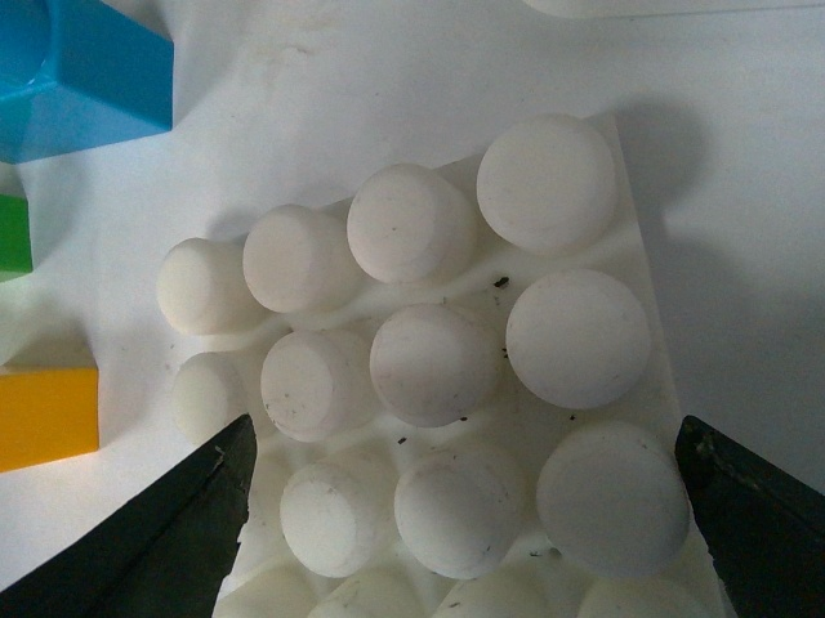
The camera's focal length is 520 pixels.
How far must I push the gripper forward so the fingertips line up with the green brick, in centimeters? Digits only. 12.1
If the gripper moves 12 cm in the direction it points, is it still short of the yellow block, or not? No.
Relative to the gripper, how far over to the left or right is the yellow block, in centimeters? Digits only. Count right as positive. -13.9
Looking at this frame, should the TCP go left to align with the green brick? Yes.
